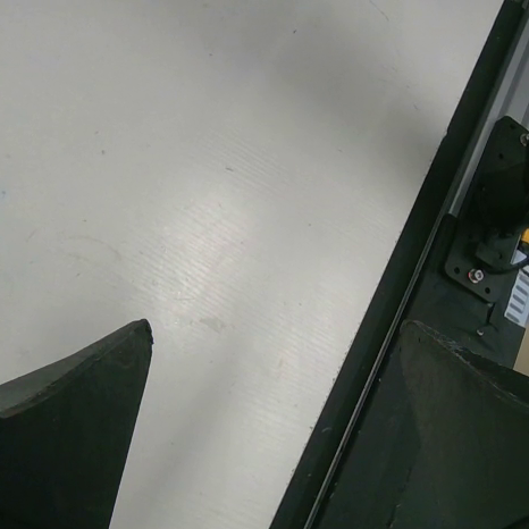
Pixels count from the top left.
### do i go right to grab the black strip at pixel <301, 498>?
Yes.

### Along the gripper's forward direction, how far do the fingertips have left to the black strip at pixel <301, 498>?
1.0 cm.

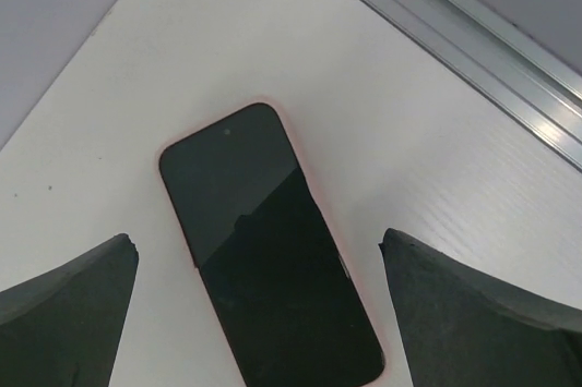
### do i go right to grab the phone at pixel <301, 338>?
Yes.

